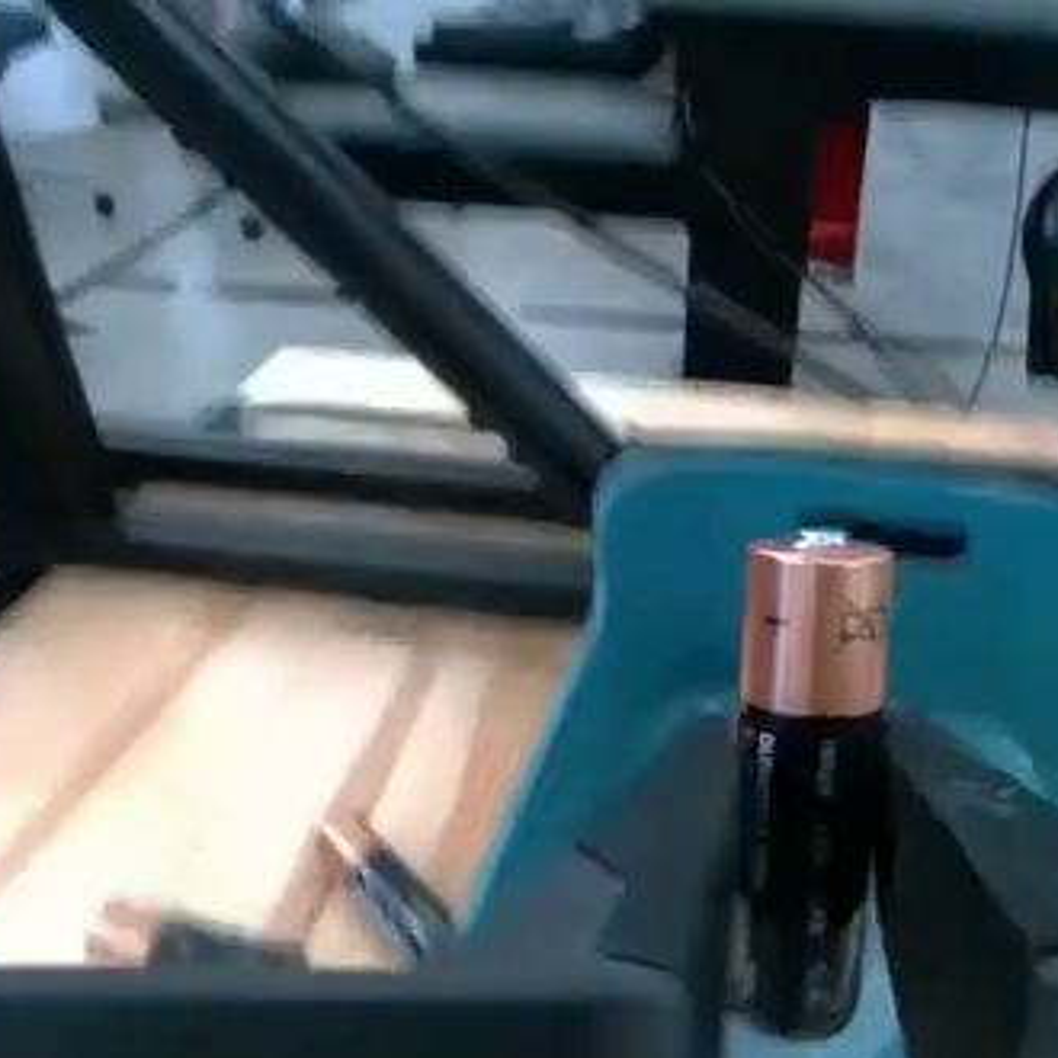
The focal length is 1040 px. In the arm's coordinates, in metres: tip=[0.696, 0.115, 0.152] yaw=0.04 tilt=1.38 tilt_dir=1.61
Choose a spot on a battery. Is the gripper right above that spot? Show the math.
Battery: pixel (819, 575)
Where the gripper would land: (789, 758)
Error right in the image ≈ 0.000 m
Error up in the image ≈ -0.008 m (measured parallel to the ground, though from here the point appears above the landing spot)
Image right, in the arm's axes = (cos(yaw), sin(yaw)) = (cos(0.04), sin(0.04)) = (0.999, 0.040)
Image up, in the arm's axes = (-sin(yaw), cos(yaw)) = (-0.040, 0.999)
Move = error right × image right + error up × image up = 0.000 × (0.999, 0.040) + (-0.008) × (-0.040, 0.999) = (0.000, -0.008) m
Target = tip + move = (0.696, 0.115) + (0.000, -0.008) = (0.696, 0.107) m
Distance to move = √(0.000² + (-0.008)²) = 0.008 m
Lined up (within 0.02 m)? 0.008 < 0.02, so yes
